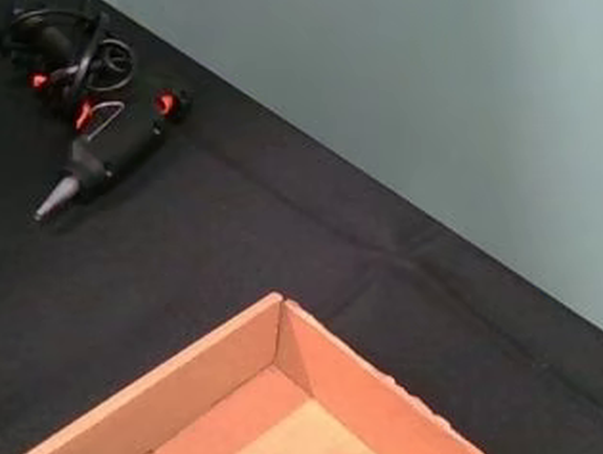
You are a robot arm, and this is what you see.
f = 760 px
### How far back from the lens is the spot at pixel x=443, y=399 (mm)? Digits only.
315

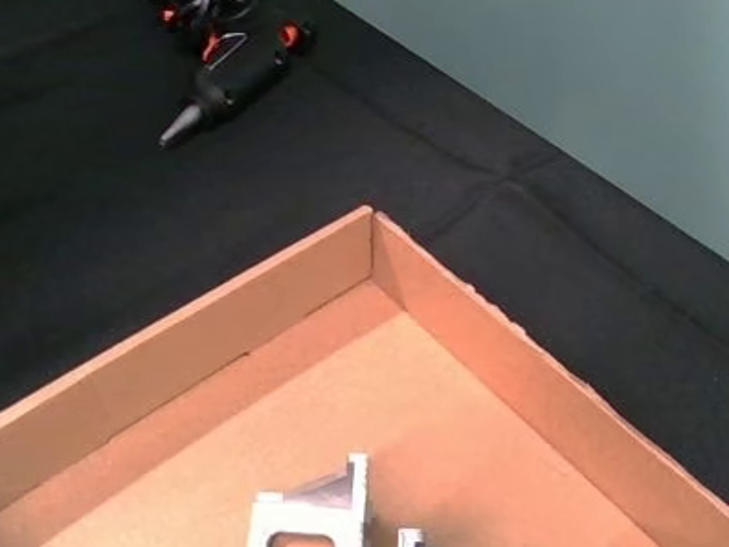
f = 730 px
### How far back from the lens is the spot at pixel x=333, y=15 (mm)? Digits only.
457

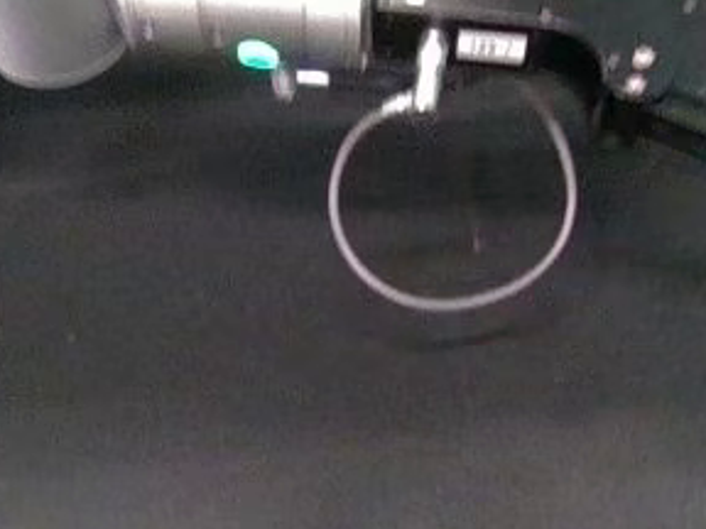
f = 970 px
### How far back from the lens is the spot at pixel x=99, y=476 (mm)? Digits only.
311

